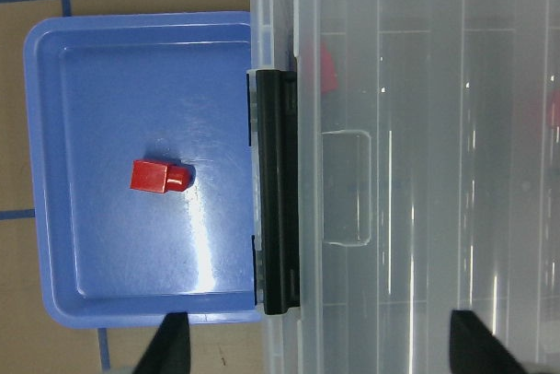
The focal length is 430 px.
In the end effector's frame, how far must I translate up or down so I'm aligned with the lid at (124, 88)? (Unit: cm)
Shift 10.5cm up.
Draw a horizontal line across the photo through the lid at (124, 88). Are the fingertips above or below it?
In the photo, the fingertips are below the lid at (124, 88).
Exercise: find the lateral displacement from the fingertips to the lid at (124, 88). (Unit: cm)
Looks like 19.5cm to the left.
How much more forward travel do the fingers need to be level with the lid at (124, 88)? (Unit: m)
0.324m forward.
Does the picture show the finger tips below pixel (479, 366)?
No.
